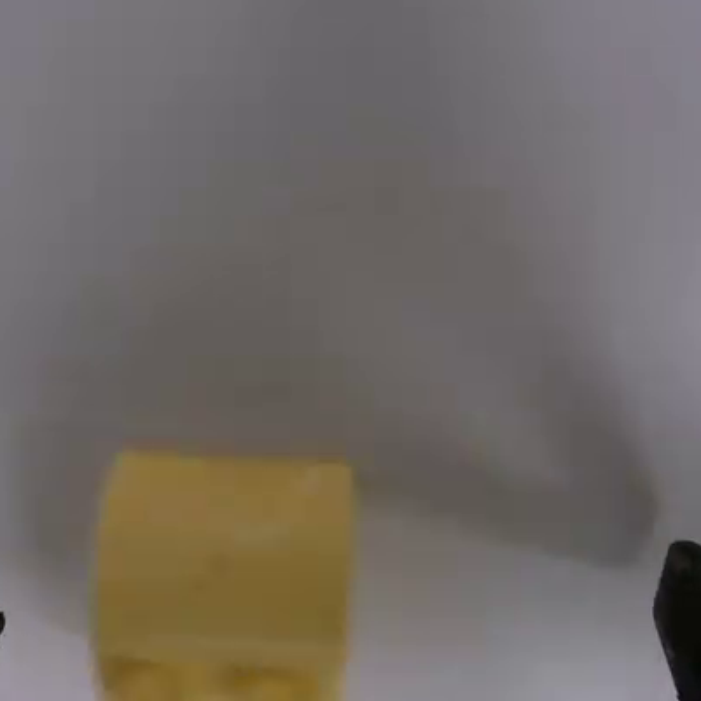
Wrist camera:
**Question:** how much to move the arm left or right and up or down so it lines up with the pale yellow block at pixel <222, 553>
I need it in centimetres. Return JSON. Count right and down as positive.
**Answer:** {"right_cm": -1.3, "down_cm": -1.2}

